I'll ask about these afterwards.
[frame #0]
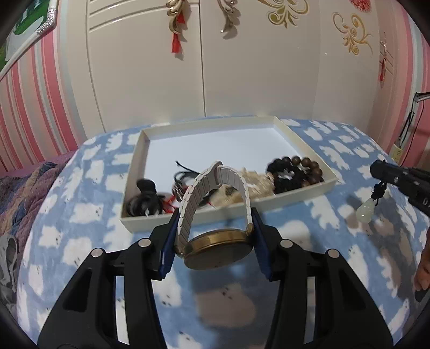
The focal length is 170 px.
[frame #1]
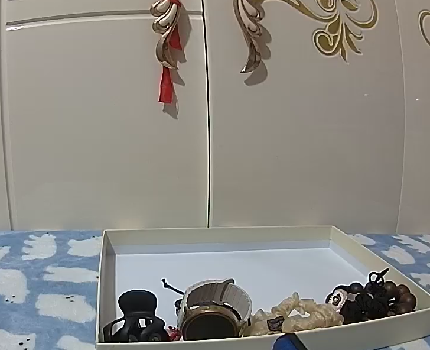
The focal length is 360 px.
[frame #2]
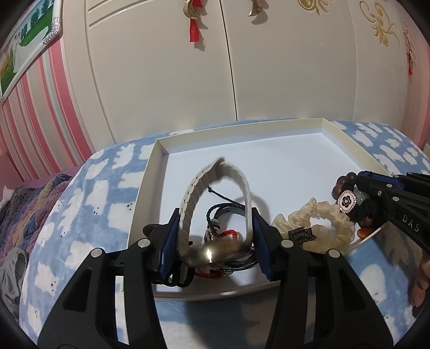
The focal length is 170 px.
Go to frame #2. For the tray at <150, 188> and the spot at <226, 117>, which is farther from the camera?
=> The more distant is the spot at <226, 117>.
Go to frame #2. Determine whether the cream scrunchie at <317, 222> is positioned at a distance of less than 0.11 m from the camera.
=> no
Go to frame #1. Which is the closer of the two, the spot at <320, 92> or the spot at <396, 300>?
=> That's the spot at <396, 300>.
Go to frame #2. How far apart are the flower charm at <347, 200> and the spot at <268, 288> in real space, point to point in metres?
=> It's about 0.115 m.
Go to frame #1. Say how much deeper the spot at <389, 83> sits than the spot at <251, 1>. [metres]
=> by 0.091 m
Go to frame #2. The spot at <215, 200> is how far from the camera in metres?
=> 0.193 m or so.
